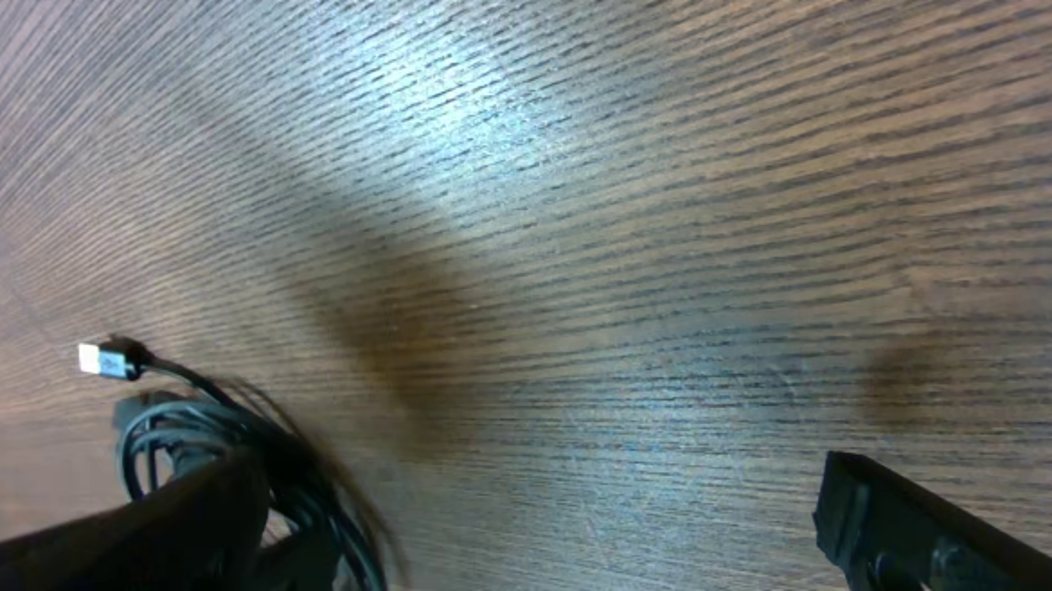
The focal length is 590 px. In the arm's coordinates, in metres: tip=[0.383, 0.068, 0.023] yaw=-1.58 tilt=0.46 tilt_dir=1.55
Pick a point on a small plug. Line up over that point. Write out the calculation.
Small plug: pixel (115, 358)
Where the gripper would land: (625, 370)
Gap right in the picture ≈ -0.220 m
Gap up in the picture ≈ -0.063 m, after correcting for the viewing angle (in raw pixels, the point is above the landing spot)
Picture right, in the arm's axes = (cos(yaw), sin(yaw)) = (cos(-1.58), sin(-1.58)) = (-0.009, -1.000)
Picture up, in the arm's axes = (-sin(yaw), cos(yaw)) = (1.000, -0.009)
Move = gap right × picture right + gap up × picture up = -0.220 × (-0.009, -1.000) + (-0.063) × (1.000, -0.009) = (-0.061, 0.221) m
New position = tip + move = (0.383, 0.068) + (-0.061, 0.221) = (0.322, 0.289) m
Length of the move = √((-0.061)² + 0.221²) = 0.229 m
Already lined up (within 0.02 m)? 0.229 ≥ 0.02, so no
